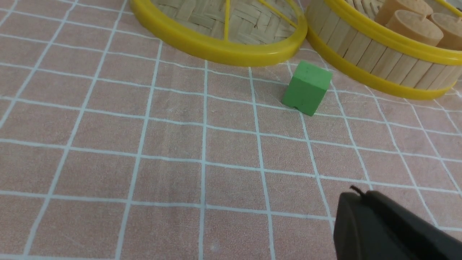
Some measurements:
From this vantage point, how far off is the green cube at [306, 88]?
12.1 inches
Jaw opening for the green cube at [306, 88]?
1.3 inches
